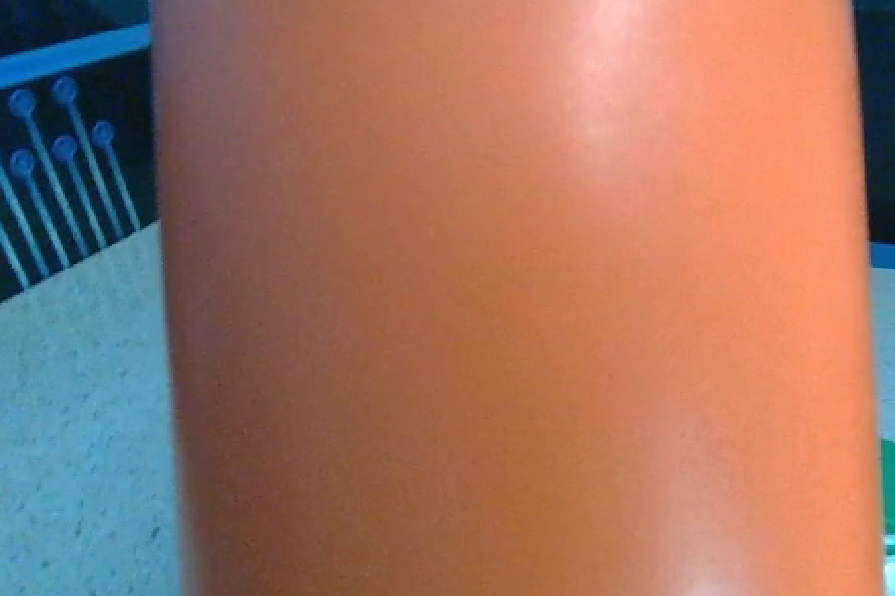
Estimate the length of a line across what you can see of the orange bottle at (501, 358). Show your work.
Physical size ≈ 4.8 cm
Opposite edges: (174, 375), (871, 340)
Size in the image = √((871 - 174)² + (375 - 340)²) = 698 px
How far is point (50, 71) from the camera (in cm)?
56.8
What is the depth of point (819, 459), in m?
0.050
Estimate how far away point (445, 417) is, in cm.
4.4
